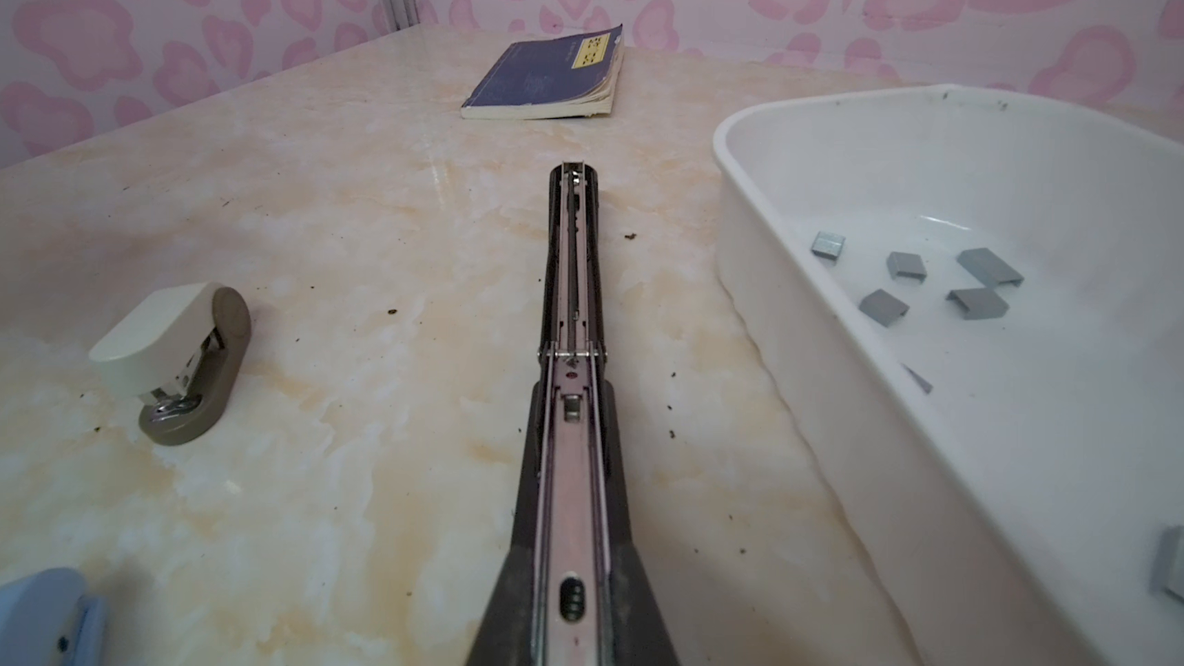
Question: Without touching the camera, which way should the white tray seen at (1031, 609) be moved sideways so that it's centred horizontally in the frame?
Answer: Left.

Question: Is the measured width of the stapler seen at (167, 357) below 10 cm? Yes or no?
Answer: Yes.

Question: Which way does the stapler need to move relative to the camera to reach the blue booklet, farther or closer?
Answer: Farther.

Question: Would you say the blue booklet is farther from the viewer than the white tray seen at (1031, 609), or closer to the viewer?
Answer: Farther.

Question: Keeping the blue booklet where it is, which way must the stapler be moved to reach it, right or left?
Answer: Right.

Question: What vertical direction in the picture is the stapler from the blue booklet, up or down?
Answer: Down.

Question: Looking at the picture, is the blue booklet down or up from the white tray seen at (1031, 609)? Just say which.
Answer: Up.

